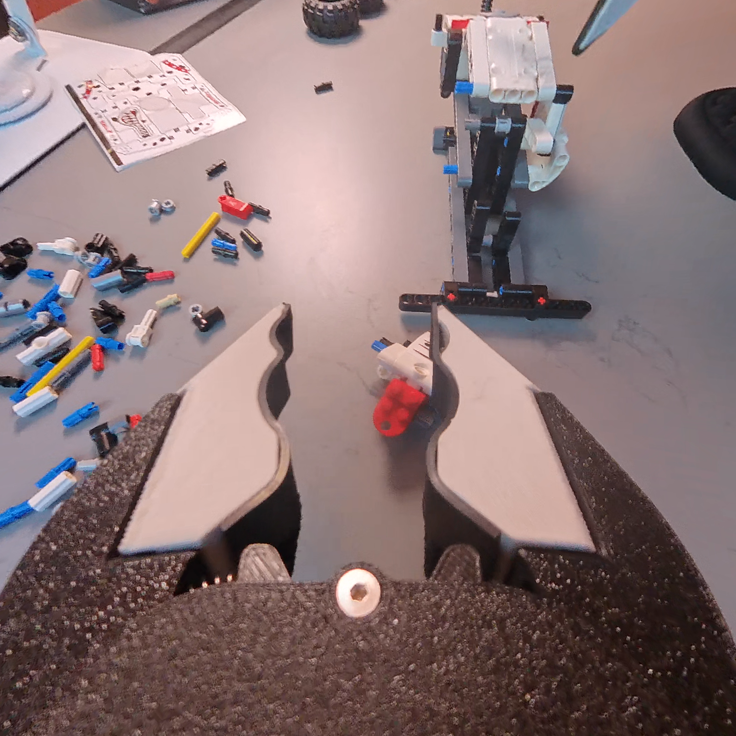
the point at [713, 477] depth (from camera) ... 0.177 m
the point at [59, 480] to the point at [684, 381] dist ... 0.303 m
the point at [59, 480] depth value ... 0.171 m
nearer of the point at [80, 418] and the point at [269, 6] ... the point at [80, 418]
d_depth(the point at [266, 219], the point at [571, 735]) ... 0.211 m
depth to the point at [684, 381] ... 0.198 m
